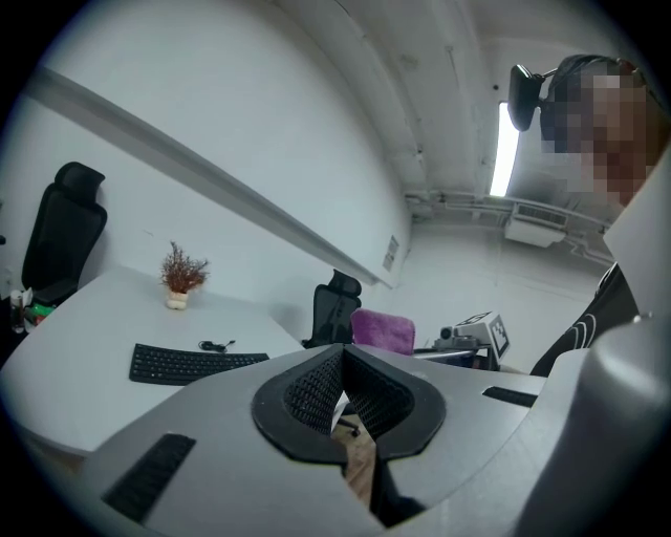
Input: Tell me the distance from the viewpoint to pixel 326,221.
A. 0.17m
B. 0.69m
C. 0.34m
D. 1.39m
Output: D. 1.39m
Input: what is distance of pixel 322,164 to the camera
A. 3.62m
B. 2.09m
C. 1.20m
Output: C. 1.20m
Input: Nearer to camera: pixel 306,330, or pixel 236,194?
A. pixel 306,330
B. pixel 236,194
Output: B. pixel 236,194
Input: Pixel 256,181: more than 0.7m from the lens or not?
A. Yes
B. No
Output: A. Yes
